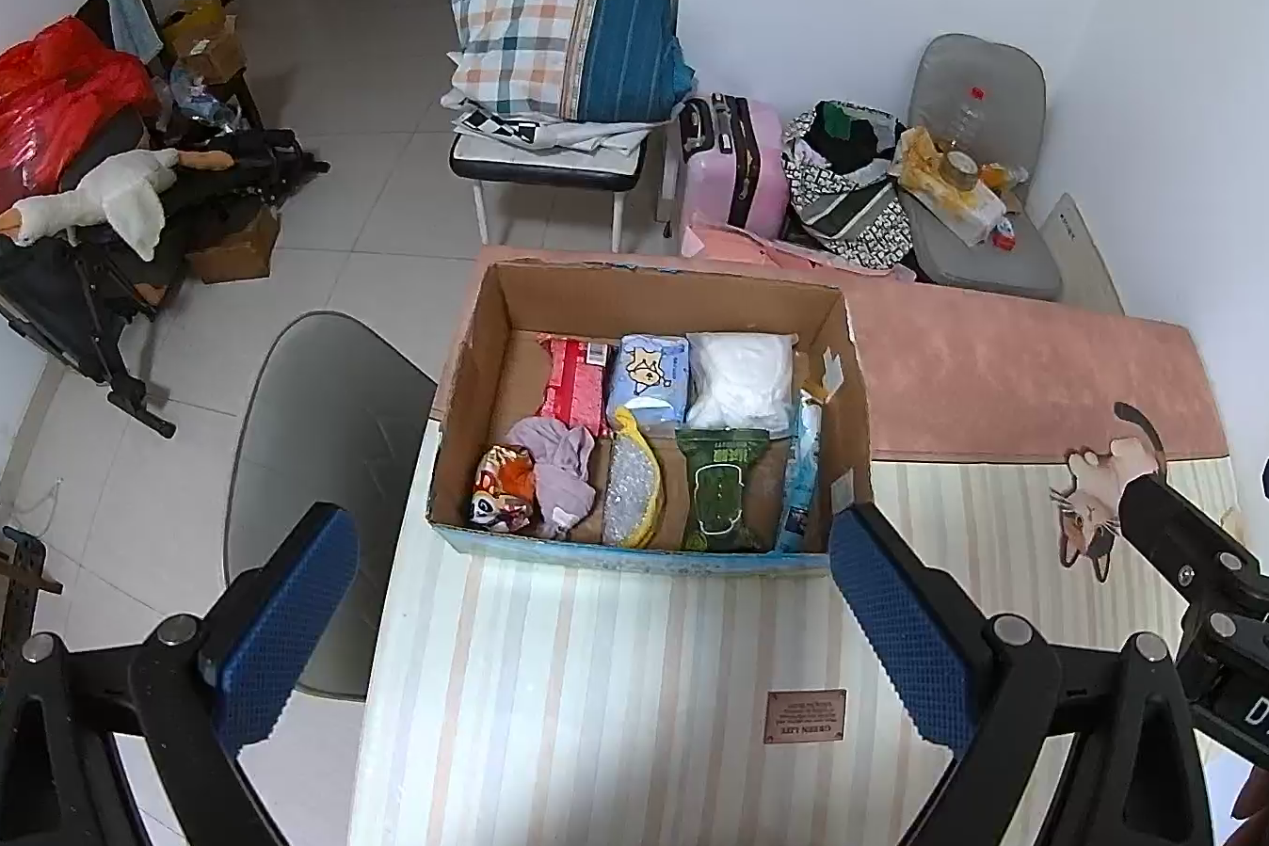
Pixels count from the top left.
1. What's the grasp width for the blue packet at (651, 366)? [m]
Somewhere near 0.075 meters.
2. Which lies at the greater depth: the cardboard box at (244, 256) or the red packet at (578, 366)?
The cardboard box lies farther out.
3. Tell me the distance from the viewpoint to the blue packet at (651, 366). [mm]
Looks like 559 millimeters.
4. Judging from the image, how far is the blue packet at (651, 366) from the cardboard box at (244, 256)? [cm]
The distance is about 156.6 centimeters.
